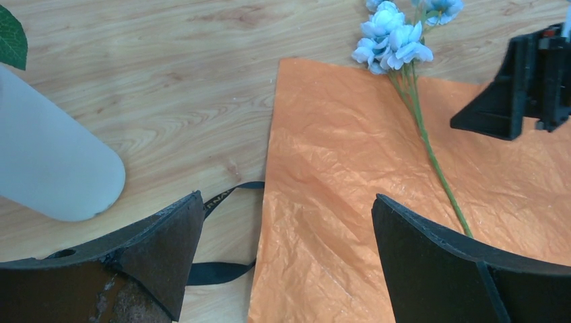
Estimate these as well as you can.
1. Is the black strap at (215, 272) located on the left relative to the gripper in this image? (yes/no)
yes
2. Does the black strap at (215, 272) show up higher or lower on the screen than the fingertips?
lower
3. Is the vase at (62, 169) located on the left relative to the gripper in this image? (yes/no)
yes
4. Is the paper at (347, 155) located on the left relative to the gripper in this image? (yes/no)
no
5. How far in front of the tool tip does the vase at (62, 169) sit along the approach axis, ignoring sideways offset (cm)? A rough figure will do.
around 8 centimetres
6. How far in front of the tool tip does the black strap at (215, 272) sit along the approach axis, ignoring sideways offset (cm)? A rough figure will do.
around 3 centimetres
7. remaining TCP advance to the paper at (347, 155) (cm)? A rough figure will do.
around 19 centimetres
